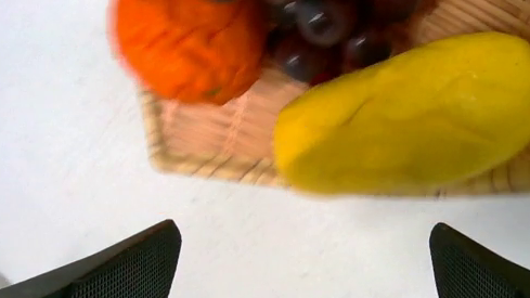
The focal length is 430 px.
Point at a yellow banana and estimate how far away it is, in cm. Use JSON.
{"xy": [414, 113], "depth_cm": 14.9}
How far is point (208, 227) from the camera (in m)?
0.347
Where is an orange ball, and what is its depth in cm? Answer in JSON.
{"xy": [180, 38], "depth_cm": 16.5}
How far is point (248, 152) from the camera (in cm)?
24.3
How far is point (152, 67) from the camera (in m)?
0.172
